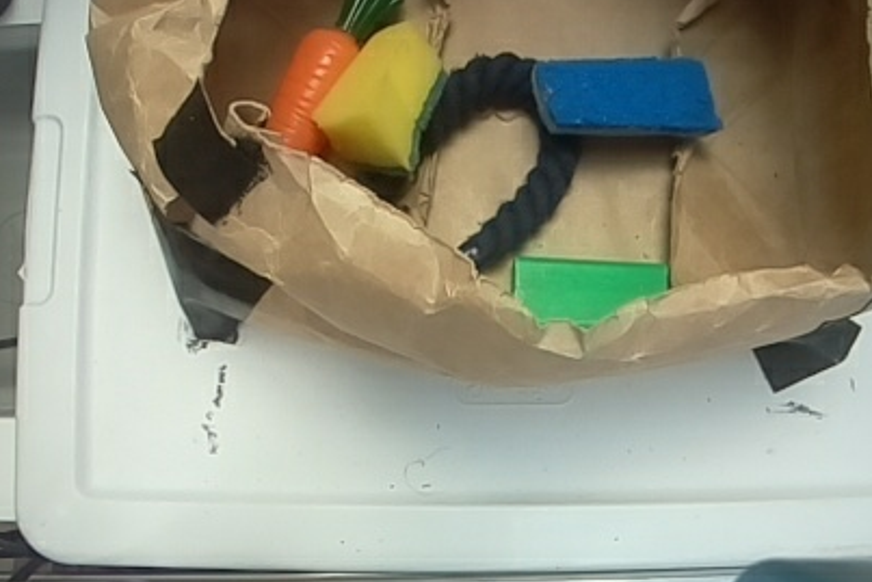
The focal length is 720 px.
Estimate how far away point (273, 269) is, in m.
0.174
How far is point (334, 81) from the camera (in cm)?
27.3
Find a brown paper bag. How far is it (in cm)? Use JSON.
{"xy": [829, 200], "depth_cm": 28.2}
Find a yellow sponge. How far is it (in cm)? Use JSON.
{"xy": [371, 113], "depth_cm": 25.0}
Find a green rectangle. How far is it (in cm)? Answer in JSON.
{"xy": [583, 293], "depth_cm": 28.1}
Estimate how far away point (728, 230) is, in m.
0.289
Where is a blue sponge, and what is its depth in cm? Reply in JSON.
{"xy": [606, 96], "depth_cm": 26.6}
